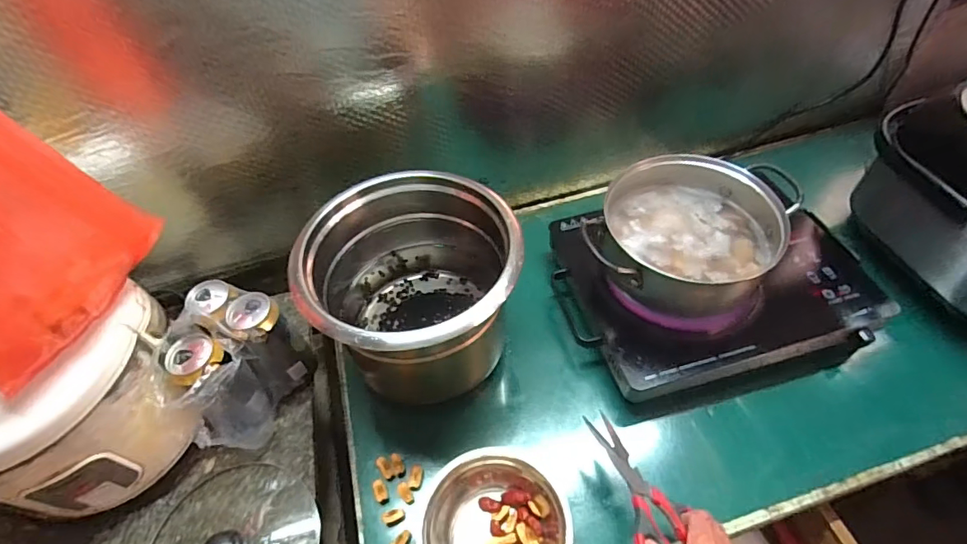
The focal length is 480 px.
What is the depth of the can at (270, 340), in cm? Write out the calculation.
Edges: (239, 295), (299, 386)
Physical size: about 14.8 cm
Size in pixels = sqrt((299 - 239)^2 + (386 - 295)^2) = 109 px
Depth = focal length * physical size / size in pixels = 480 * 14.8 / 109 = 65.2 cm
